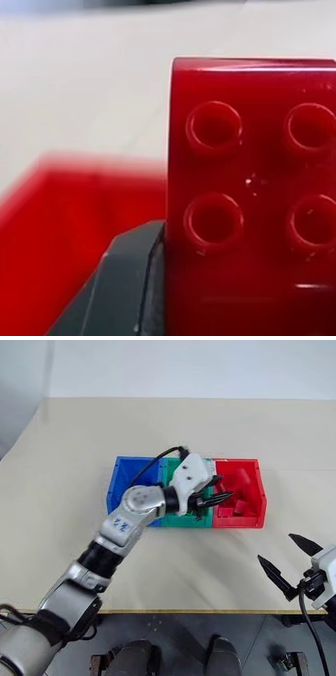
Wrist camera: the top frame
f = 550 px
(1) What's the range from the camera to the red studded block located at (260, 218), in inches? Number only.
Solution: 3.4
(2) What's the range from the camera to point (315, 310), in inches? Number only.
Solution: 3.3
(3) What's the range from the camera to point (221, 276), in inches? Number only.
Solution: 3.4
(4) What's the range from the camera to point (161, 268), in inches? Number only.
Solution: 3.4
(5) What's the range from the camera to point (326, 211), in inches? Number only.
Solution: 3.4
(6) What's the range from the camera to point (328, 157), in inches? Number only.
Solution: 3.5
